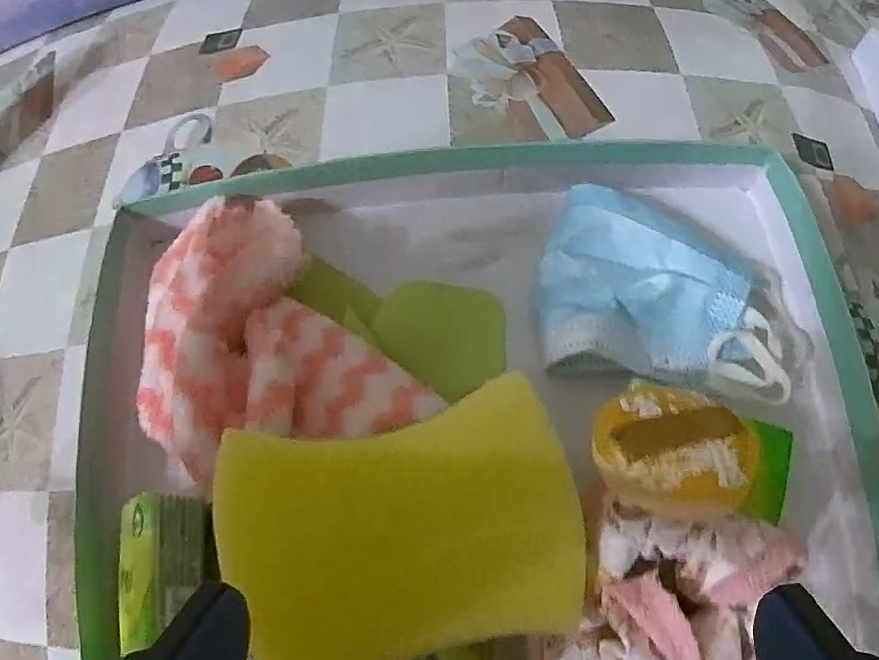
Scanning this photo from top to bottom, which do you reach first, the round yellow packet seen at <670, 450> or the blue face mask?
the blue face mask

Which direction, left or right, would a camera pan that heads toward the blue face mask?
right

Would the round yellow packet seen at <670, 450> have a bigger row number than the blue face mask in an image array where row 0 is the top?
yes

